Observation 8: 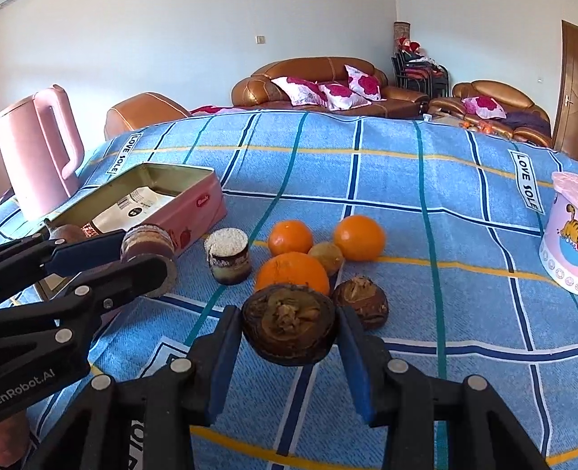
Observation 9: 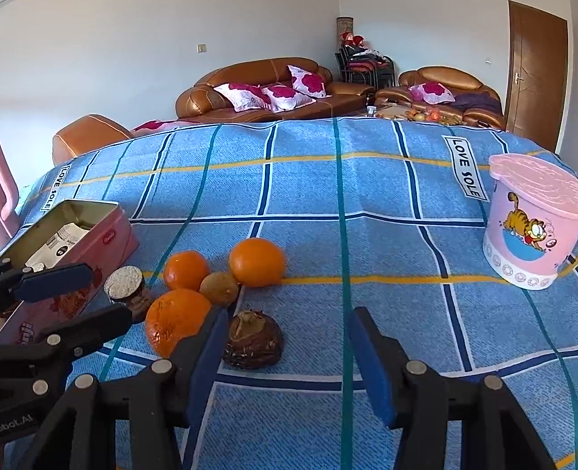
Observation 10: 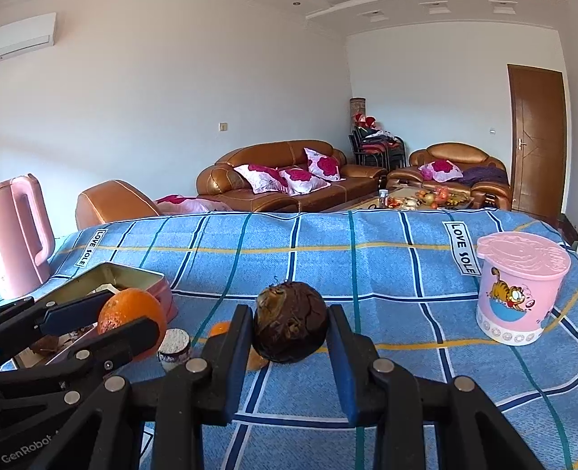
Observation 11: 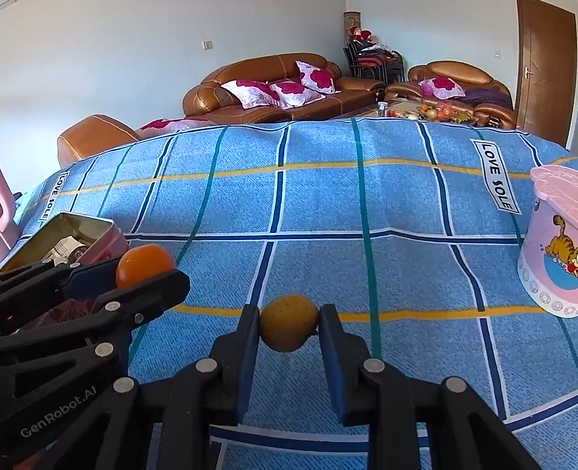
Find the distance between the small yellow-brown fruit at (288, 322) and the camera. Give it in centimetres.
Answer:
10.9
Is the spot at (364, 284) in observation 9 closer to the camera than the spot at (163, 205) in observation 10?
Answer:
Yes
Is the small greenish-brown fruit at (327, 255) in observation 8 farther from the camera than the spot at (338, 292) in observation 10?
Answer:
No
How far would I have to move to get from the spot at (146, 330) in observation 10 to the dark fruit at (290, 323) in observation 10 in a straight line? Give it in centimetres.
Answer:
8.0
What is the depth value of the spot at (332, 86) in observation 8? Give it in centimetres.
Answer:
231.3
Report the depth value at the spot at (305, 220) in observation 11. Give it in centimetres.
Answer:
24.4
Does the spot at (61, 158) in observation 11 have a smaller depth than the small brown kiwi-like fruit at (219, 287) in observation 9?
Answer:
No
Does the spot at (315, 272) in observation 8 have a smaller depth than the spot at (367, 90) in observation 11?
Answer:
Yes
